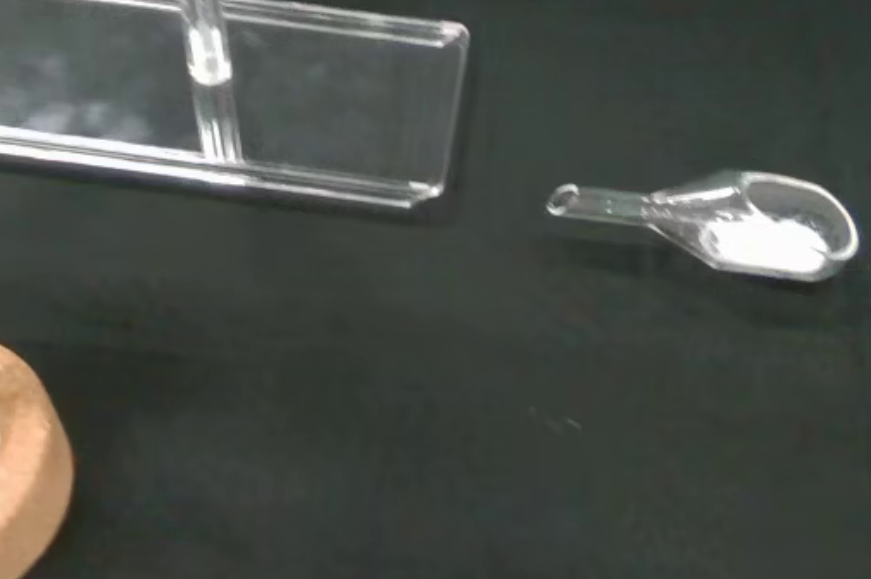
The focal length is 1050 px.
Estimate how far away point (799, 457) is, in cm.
33.4
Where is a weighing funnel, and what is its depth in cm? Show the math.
Location: (730, 223)
Edges: (553, 193), (860, 239)
Span in the image = sqrt((860 - 553)^2 + (239 - 193)^2) = 310 px
True span ≈ 11.1 cm
Distance from the camera = focal length * true span / span in the image = 1050 * 11.1 / 310 = 37.6 cm
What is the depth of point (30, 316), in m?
0.360
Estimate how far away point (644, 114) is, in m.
0.425
